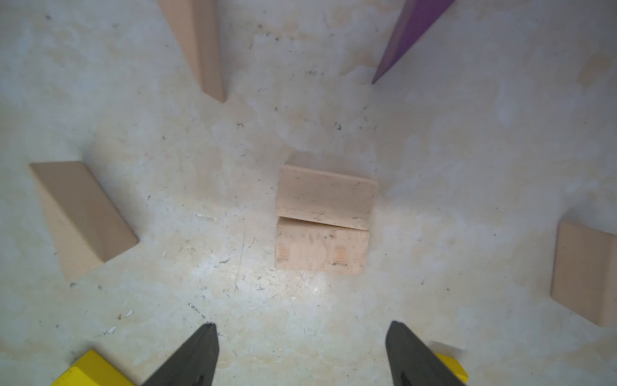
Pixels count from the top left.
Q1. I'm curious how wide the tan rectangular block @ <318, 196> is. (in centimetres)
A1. Just about 2.9 cm.

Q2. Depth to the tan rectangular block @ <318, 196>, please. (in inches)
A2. The camera is 5.0 in from the tan rectangular block @ <318, 196>.

